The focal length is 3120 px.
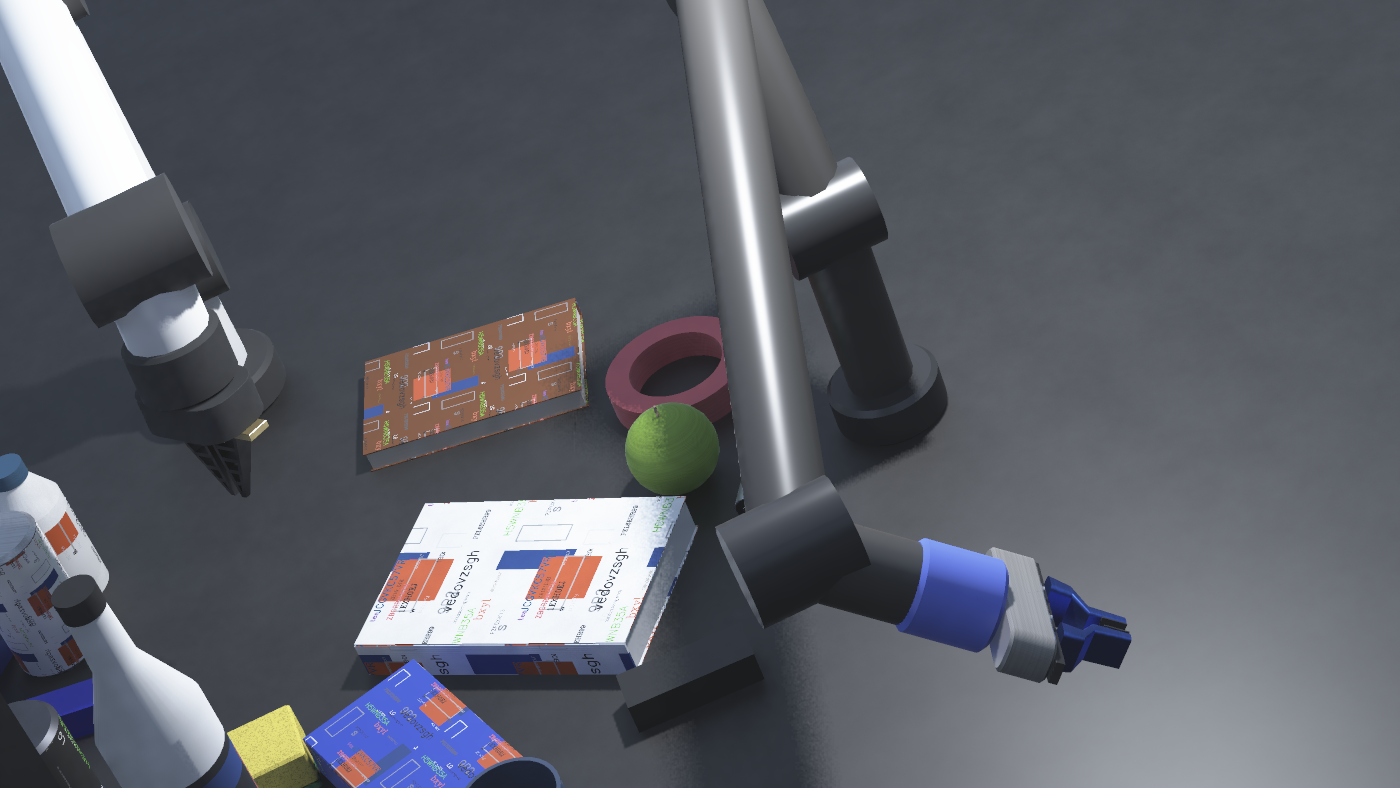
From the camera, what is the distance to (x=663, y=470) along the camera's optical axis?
229.0 centimetres

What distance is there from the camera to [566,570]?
2.253 m

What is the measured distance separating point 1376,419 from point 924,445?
33.0 cm

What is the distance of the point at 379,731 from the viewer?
2.174m

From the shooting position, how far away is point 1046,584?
184.9 centimetres

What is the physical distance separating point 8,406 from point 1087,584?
1.056 meters

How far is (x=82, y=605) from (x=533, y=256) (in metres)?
0.773

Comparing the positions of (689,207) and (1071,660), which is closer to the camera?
(1071,660)

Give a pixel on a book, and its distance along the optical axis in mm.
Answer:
(474, 385), 2486 mm

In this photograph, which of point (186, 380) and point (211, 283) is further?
point (211, 283)

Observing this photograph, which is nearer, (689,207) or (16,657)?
(16,657)

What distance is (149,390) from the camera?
221.0cm

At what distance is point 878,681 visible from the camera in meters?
2.109

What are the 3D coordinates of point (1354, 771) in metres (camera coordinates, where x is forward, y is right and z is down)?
(1.917, 0.402, 0.232)

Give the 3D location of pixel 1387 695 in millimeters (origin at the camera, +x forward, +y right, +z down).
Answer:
(1956, 431, 189)

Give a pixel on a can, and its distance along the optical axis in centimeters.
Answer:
(31, 599), 234.9 centimeters

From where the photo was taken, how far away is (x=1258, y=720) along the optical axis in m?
1.974

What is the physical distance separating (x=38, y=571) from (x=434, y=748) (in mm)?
391

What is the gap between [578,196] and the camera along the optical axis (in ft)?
8.807
